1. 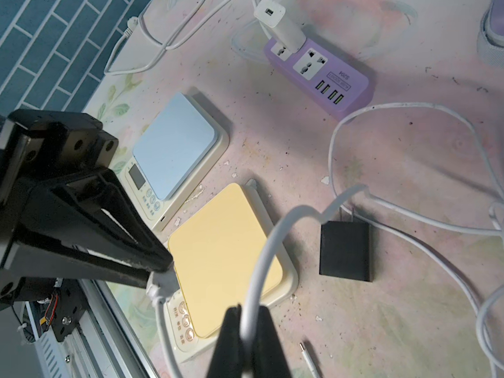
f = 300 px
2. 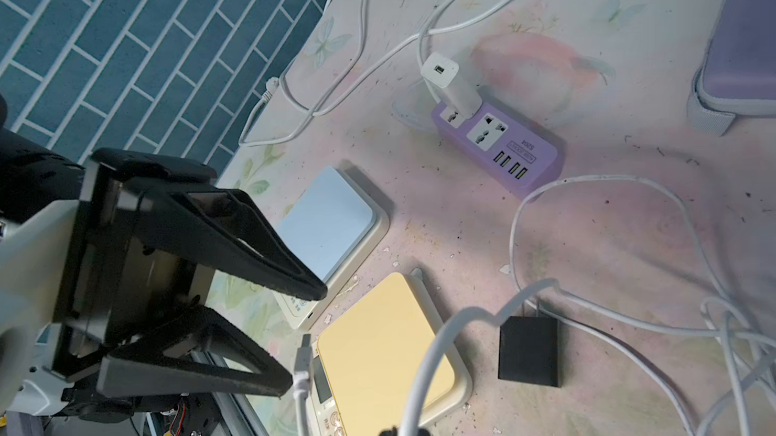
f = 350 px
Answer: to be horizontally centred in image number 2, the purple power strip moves left.
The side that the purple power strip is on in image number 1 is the right.
